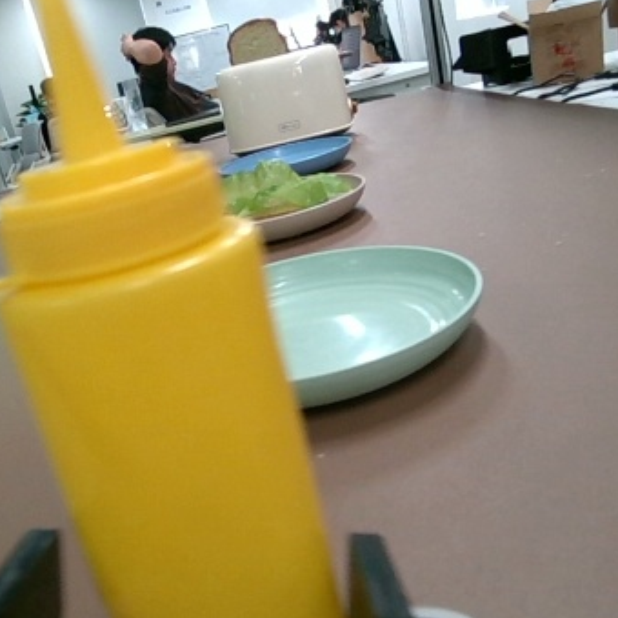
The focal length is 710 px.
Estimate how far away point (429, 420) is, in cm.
30.2
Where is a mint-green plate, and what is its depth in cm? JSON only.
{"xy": [364, 317], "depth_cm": 41.5}
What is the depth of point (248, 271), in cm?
10.5
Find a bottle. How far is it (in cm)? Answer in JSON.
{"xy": [133, 311], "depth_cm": 9.9}
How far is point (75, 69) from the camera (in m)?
0.102
